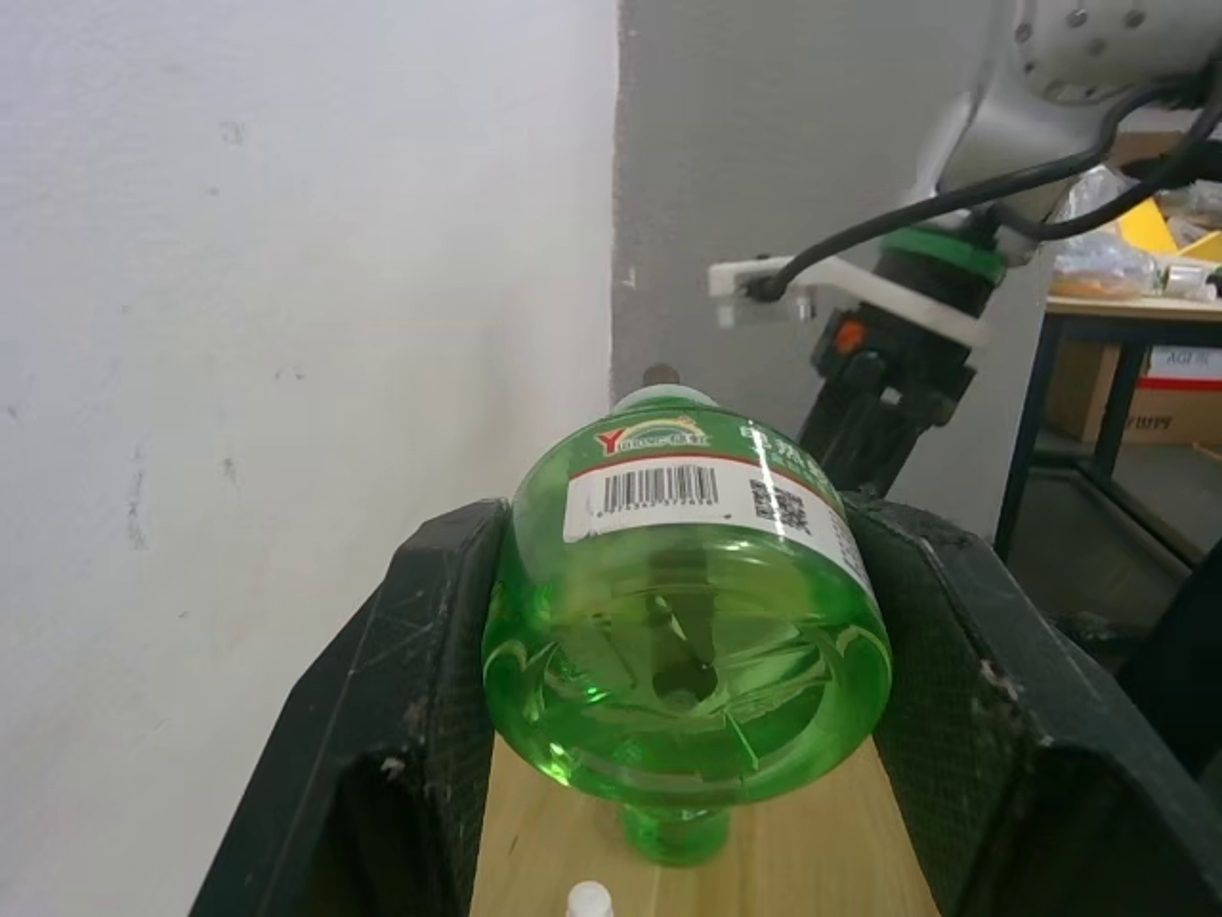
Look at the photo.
1. To pick up the green liquid bottle, how wide is it across?
4.4 cm
2. Camera-to-green liquid bottle range?
7.6 cm
